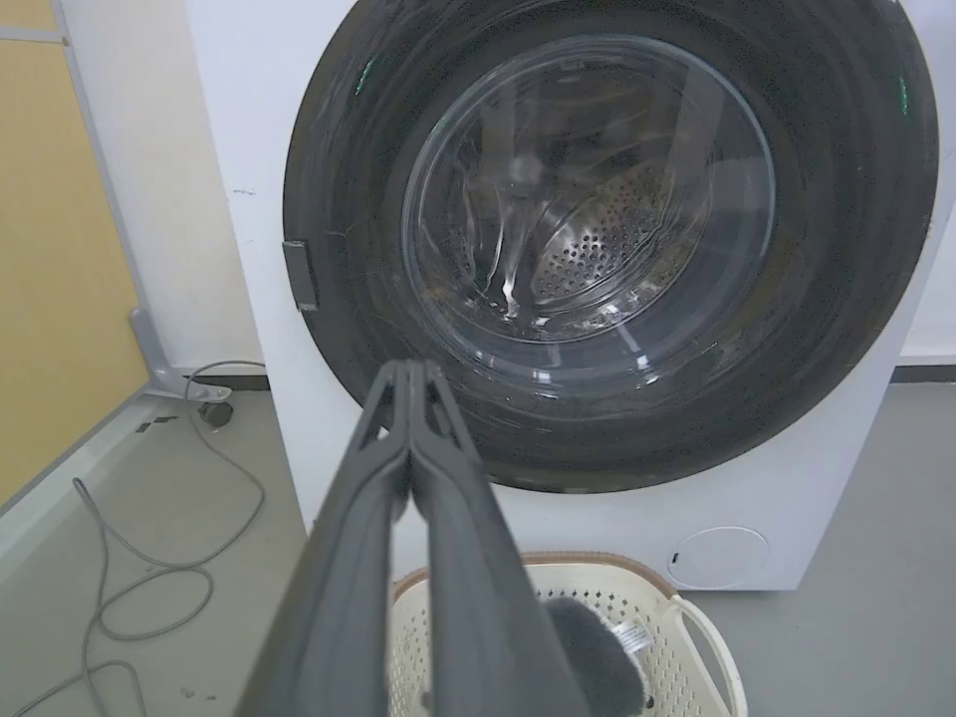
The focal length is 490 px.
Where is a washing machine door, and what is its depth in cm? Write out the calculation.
Pixel: (844, 250)
Edges: (283, 246), (922, 246)
Size in pixels = 922 − 283 = 639 px
Real size ≈ 49.0 cm
Depth = focal length × real size ÷ size in pixels = 490 × 49.0 ÷ 639 = 37.6 cm
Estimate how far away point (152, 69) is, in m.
0.870
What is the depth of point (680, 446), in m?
0.450
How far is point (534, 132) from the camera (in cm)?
40.9
